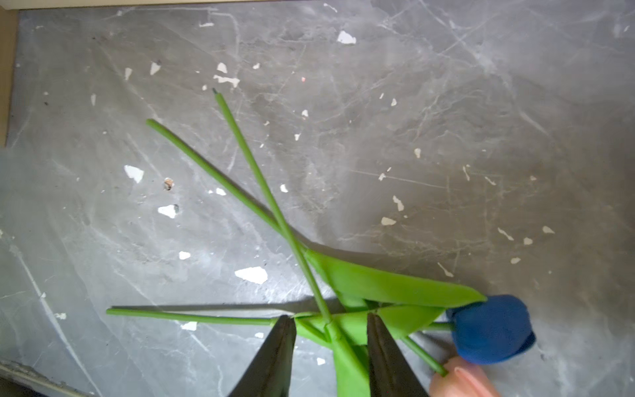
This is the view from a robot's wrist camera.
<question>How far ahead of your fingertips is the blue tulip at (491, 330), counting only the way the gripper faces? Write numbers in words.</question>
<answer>Sixteen millimetres.</answer>
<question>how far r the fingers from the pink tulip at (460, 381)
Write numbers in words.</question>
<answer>One hundred three millimetres.</answer>
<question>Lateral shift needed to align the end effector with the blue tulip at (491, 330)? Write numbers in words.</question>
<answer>Eighty-eight millimetres right.</answer>
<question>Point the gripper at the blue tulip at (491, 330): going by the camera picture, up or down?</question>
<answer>Down.</answer>
